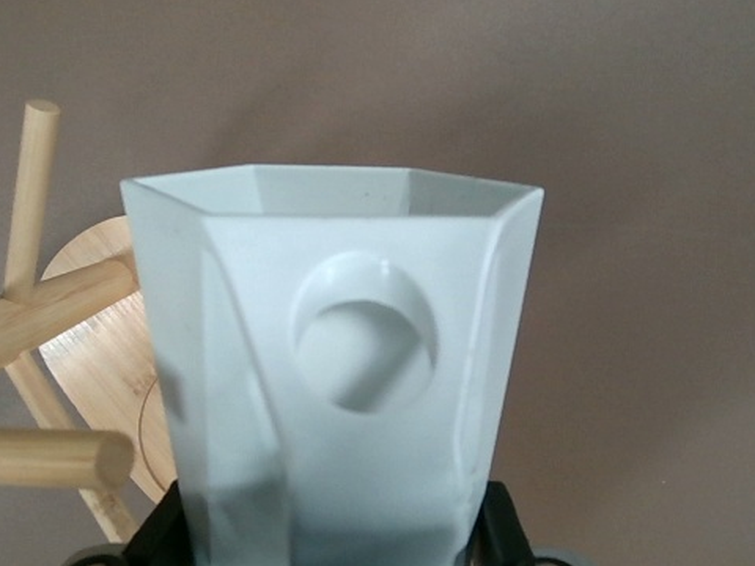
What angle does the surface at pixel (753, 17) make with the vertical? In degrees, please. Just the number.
90
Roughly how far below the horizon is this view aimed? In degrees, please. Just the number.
80
